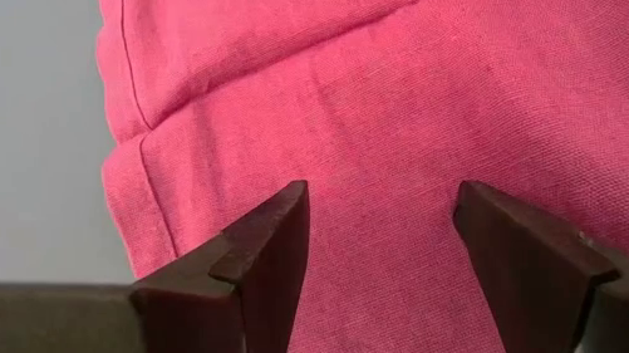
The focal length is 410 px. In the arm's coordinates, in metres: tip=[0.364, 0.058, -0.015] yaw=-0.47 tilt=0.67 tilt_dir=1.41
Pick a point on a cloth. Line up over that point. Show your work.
Cloth: at (378, 157)
Going straight down, the gripper lands at: (391, 209)
Gap right in the picture ~ -0.003 m
Gap up in the picture ~ 0.015 m
Picture right, in the arm's axes = (cos(yaw), sin(yaw)) = (cos(-0.47), sin(-0.47)) = (0.892, -0.453)
Picture up, in the arm's axes = (-sin(yaw), cos(yaw)) = (0.453, 0.892)
Move = gap right * picture right + gap up * picture up = -0.003 * (0.892, -0.453) + 0.015 * (0.453, 0.892) = (0.004, 0.015) m
Goal = tip + move = (0.364, 0.058) + (0.004, 0.015) = (0.368, 0.073) m
Length of the move = sqrt(0.004**2 + 0.015**2) = 0.016 m
Lined up already (within 0.02 m)? 0.016 < 0.02, so yes
